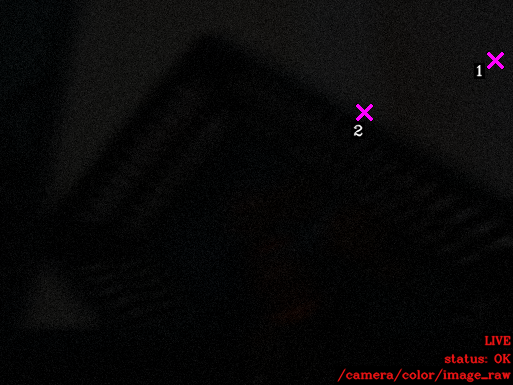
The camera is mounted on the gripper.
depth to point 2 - 16.8 centimetres
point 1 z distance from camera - 16.1 centimetres
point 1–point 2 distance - 6.1 centimetres
